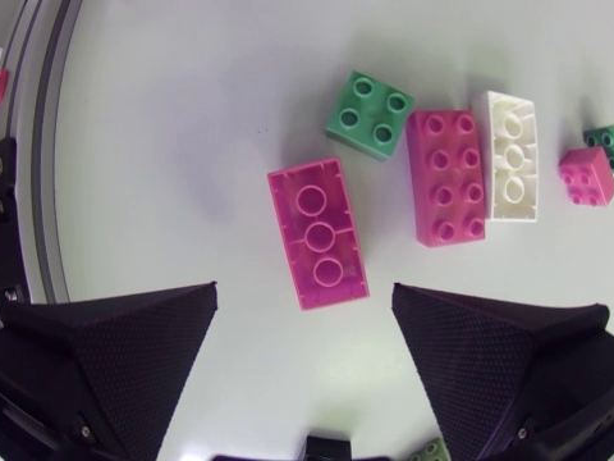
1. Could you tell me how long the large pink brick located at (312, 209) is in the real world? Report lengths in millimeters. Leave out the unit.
62
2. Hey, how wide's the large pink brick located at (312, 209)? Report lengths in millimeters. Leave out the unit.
32
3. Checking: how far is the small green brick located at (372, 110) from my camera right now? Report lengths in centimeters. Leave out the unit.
12.0
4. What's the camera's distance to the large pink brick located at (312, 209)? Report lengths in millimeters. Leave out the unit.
124
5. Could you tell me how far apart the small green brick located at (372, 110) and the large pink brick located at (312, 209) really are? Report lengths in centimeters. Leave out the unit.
5.1
